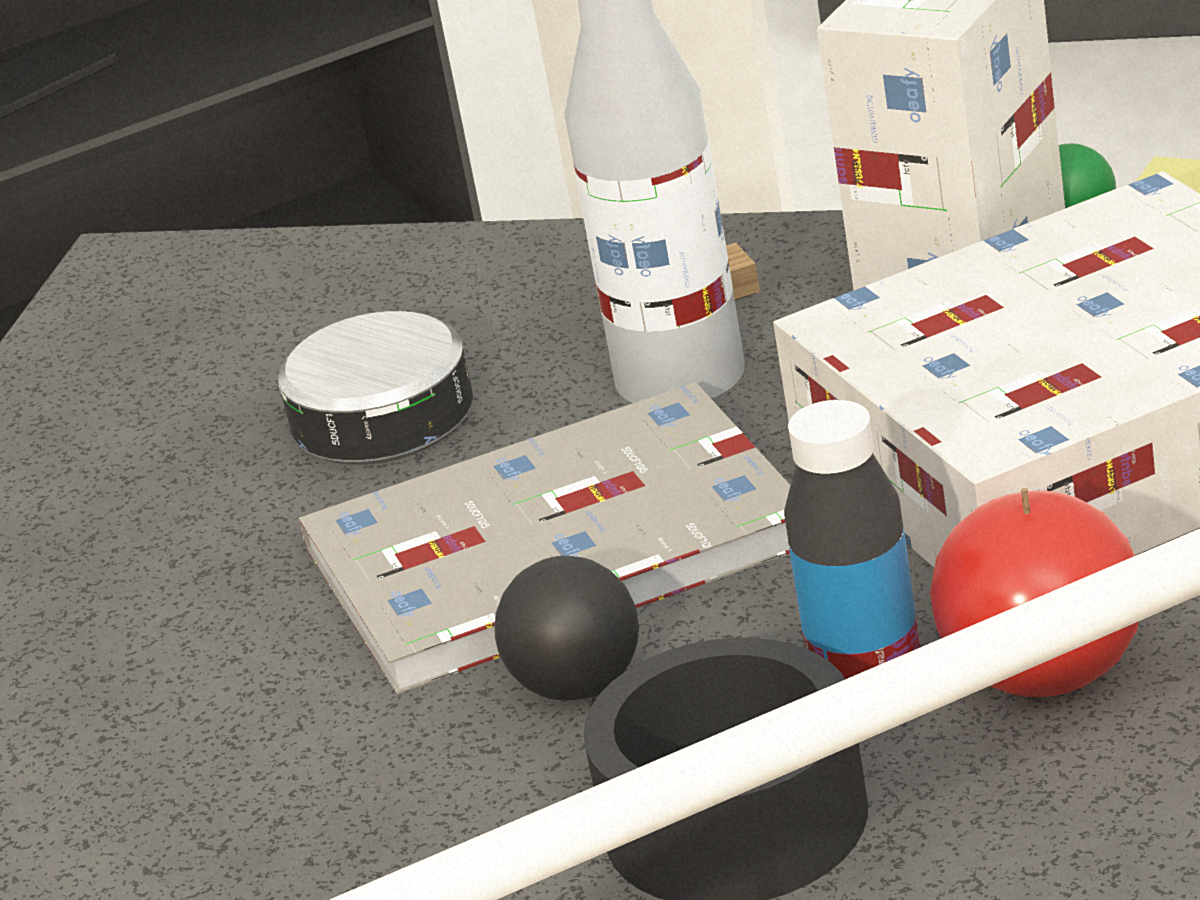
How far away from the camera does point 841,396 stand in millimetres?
1368

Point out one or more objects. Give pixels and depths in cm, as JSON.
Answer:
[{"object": "ball", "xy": [566, 627], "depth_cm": 127.0}]

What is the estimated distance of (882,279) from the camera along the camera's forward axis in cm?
142.3

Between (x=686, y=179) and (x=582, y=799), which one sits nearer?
(x=582, y=799)

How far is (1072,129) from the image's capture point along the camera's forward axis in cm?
307.7

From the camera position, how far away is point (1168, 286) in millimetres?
1378

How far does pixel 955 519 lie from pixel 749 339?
9.71 inches

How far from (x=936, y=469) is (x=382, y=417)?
28.4 centimetres

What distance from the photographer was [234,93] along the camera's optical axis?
95.66 inches

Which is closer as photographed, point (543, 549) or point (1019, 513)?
point (1019, 513)

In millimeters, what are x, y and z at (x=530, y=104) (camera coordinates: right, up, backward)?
(-70, 346, -3317)

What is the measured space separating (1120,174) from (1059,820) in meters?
1.86

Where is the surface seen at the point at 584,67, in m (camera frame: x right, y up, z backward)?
(-0.007, 0.164, -1.418)

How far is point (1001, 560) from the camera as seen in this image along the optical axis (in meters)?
1.22

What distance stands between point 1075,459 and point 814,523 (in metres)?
0.13

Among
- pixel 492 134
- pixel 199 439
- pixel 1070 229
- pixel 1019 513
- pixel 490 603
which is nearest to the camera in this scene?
pixel 1019 513

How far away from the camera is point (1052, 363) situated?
1.34 meters

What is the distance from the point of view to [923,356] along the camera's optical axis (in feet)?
4.47
